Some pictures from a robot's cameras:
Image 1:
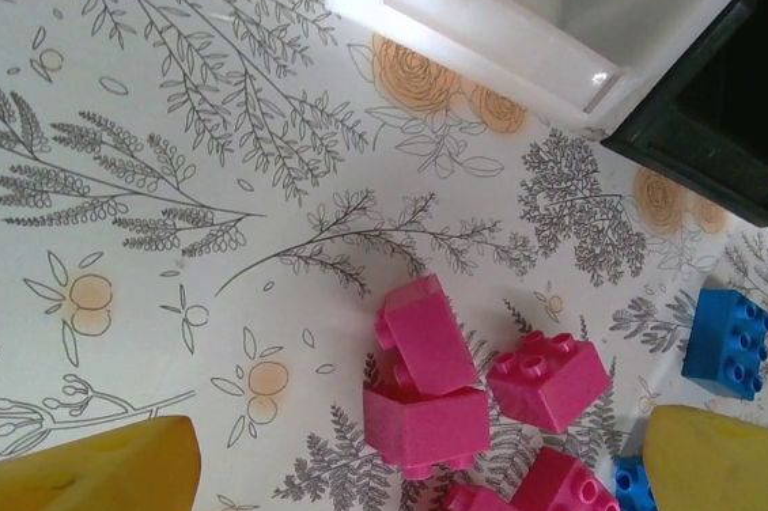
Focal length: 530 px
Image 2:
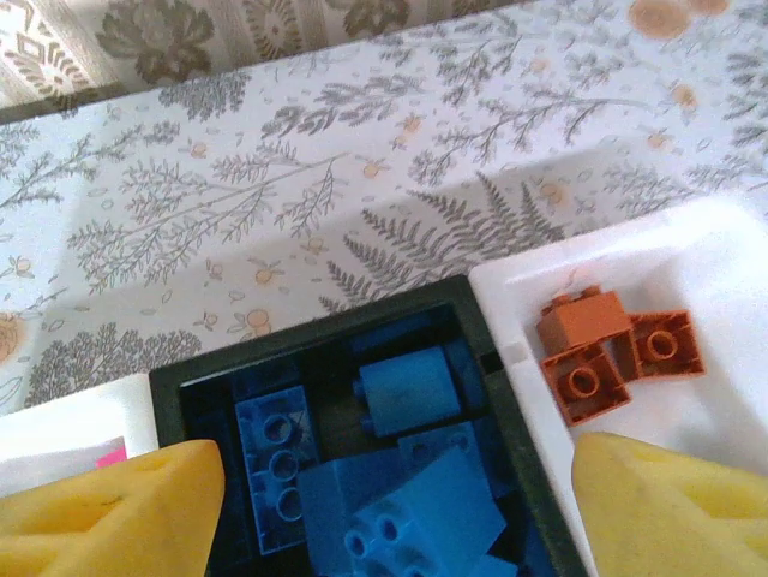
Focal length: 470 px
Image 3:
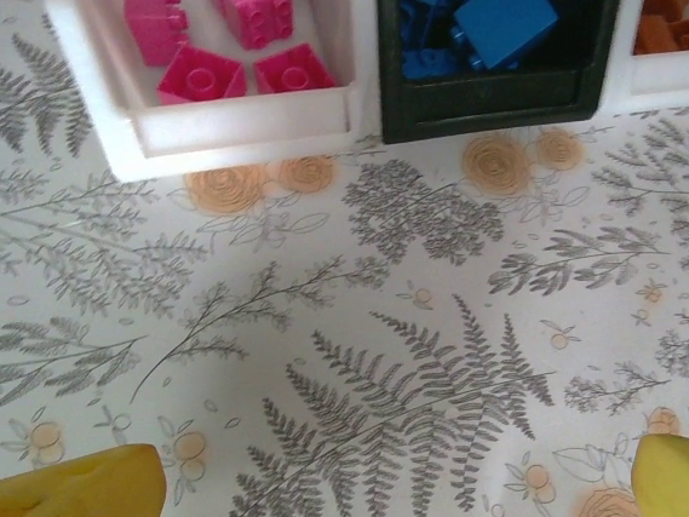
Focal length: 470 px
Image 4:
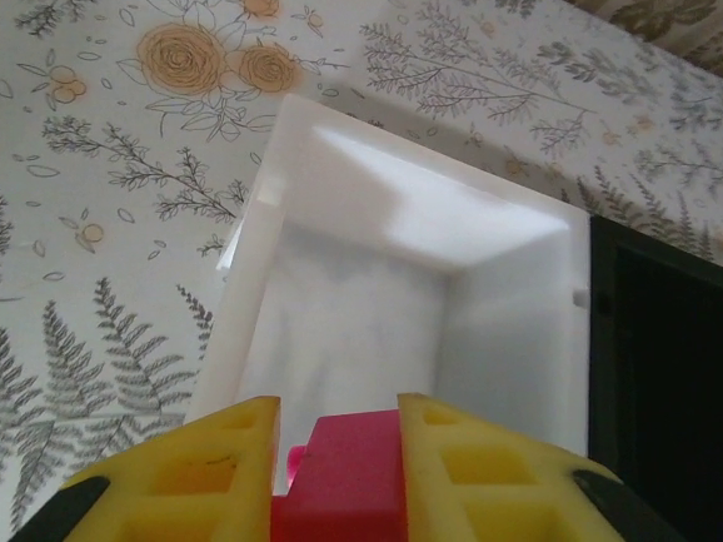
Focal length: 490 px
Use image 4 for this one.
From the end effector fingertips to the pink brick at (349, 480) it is 12 millimeters.
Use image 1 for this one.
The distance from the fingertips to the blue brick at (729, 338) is 225 millimeters.
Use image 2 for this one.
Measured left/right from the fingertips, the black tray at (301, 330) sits 33 millimeters left.
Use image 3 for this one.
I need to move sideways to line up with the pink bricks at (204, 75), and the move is 92 millimeters left.
